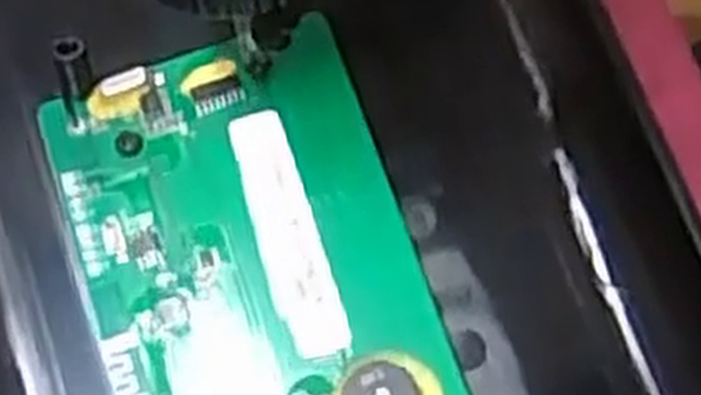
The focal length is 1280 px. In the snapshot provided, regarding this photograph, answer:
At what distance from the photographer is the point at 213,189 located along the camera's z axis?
9.68 inches

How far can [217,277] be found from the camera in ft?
0.788

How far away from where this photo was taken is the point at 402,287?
23.9 cm

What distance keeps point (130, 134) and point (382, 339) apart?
0.208 ft

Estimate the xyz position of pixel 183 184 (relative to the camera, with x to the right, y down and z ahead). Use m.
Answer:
(-0.032, -0.003, 0.246)

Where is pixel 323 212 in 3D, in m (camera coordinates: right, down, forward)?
(-0.005, 0.003, 0.245)

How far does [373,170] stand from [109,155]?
0.168 feet

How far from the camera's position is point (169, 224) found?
244 mm

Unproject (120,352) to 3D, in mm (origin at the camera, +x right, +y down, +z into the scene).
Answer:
(-42, 28, 235)

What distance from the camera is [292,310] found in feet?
0.781

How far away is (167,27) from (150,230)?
6.7 centimetres

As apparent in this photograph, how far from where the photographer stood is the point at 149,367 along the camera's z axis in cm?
23.5

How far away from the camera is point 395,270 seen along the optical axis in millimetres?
241

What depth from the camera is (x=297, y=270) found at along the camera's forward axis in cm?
24.1

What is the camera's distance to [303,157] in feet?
0.816

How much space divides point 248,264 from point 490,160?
0.067m
